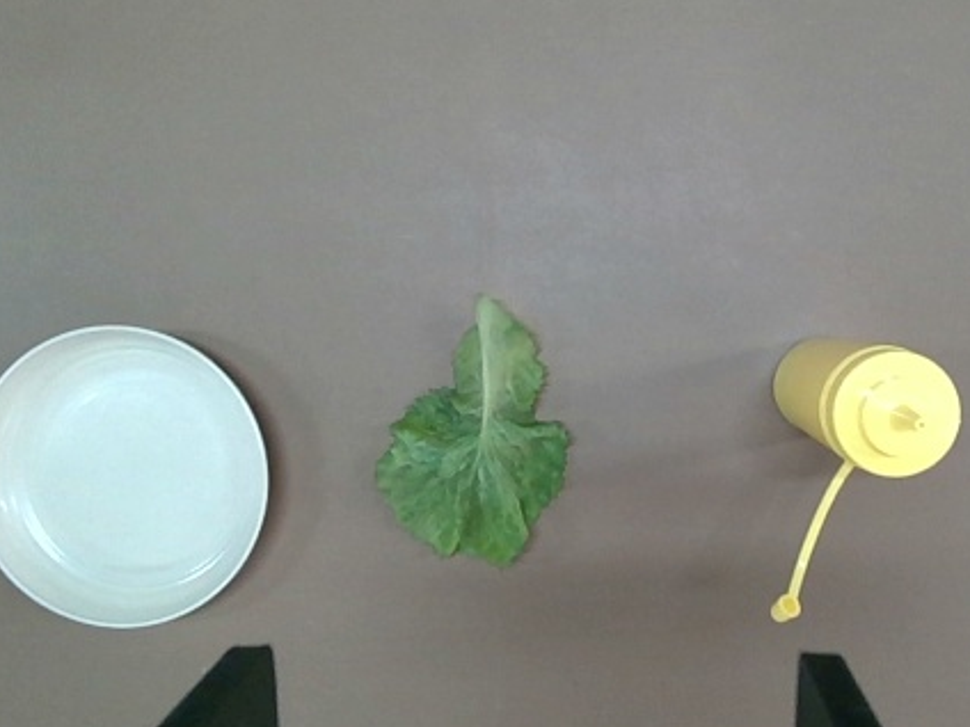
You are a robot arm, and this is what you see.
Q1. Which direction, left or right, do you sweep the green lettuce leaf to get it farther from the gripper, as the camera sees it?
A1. left

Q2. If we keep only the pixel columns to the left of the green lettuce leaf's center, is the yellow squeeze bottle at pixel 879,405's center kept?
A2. no

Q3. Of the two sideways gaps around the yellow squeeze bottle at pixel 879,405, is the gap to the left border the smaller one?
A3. no

